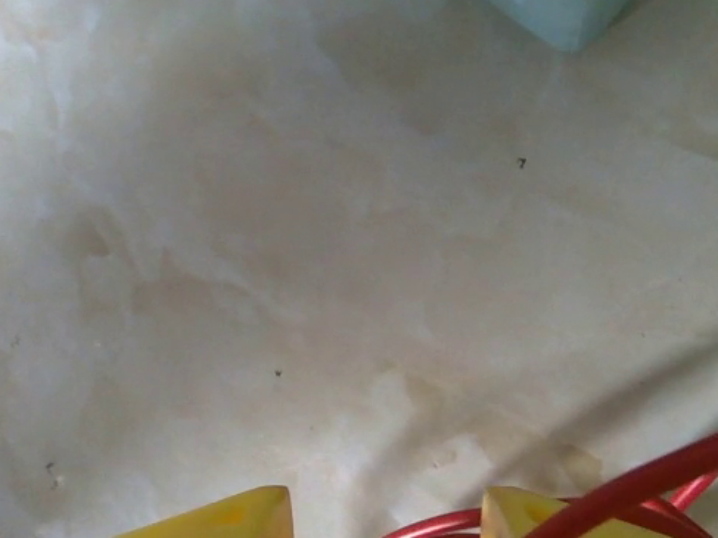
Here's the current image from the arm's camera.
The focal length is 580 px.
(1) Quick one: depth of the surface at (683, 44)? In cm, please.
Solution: It's 10.9 cm away.
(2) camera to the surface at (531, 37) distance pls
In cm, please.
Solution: Around 11.8 cm.
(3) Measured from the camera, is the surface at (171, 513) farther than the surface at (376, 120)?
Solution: Yes.
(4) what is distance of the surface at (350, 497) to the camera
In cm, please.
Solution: Roughly 13.7 cm.
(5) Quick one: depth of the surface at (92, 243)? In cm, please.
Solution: Somewhere near 15.6 cm.
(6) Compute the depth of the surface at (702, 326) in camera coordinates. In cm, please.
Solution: It's 11.1 cm away.
